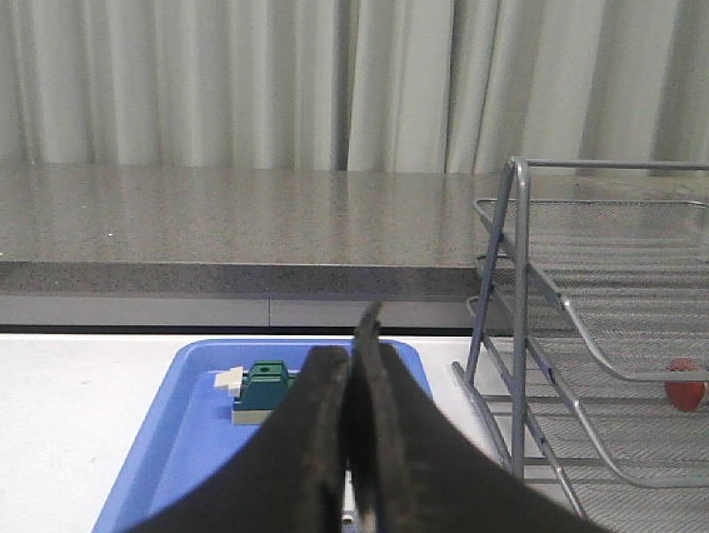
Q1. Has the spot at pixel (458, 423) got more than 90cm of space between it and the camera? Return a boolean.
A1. False

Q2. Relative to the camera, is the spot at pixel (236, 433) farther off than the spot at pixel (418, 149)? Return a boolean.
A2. False

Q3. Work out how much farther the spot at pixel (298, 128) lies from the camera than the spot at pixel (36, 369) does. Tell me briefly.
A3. I'd say 50.6cm.

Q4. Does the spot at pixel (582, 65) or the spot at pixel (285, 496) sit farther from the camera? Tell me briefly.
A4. The spot at pixel (582, 65) is the farther one.

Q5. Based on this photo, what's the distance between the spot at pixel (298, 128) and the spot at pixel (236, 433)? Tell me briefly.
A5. It's about 73.3cm.

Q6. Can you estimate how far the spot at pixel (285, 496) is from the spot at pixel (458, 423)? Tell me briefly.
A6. roughly 57.0cm

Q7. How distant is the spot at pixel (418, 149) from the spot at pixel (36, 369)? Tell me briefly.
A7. Somewhere around 75.3cm.

